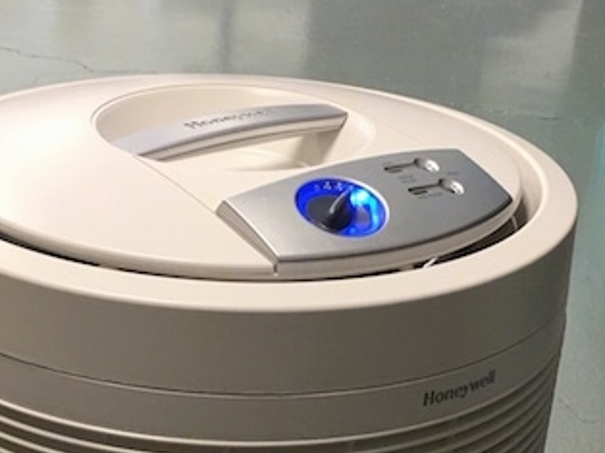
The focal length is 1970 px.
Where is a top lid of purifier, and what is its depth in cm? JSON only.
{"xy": [228, 176], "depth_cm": 137.2}
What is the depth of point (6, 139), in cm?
143.8
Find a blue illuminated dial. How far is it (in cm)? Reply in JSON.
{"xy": [341, 207], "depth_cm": 133.9}
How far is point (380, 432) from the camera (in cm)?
129.2
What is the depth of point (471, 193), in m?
1.38
